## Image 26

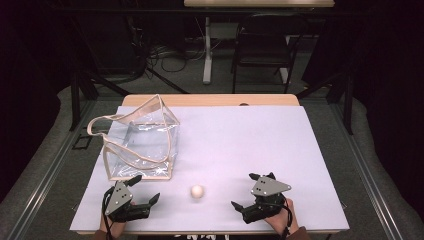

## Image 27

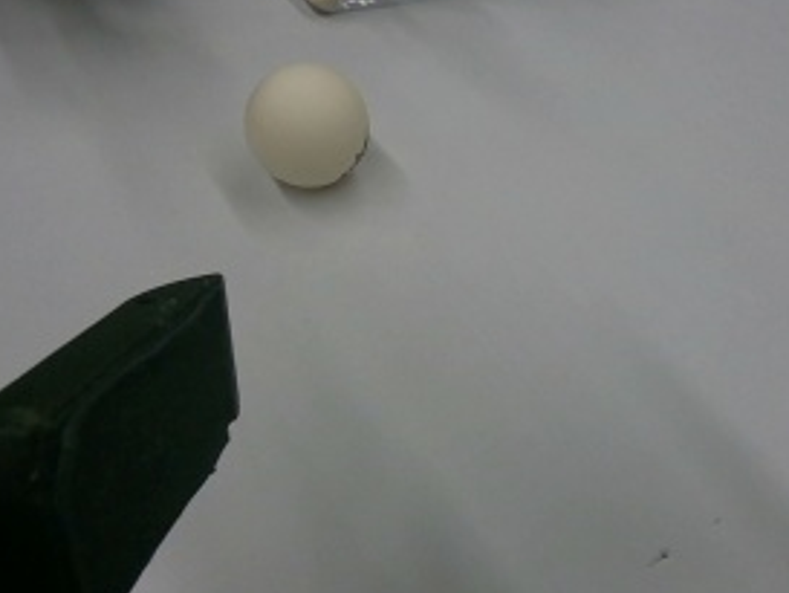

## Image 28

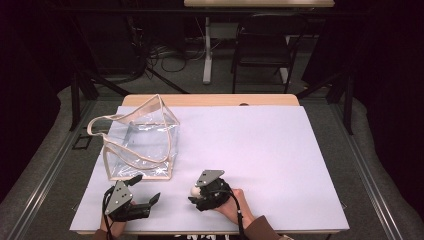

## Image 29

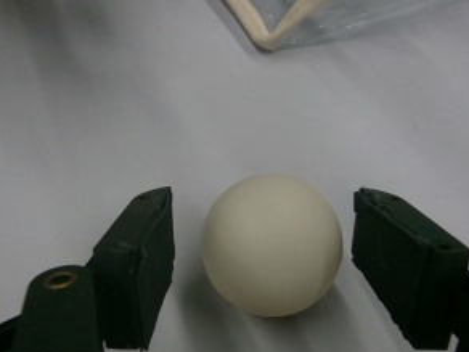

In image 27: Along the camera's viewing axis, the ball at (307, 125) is 7.6 inches out.
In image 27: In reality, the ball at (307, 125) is 1.5 inches wide.
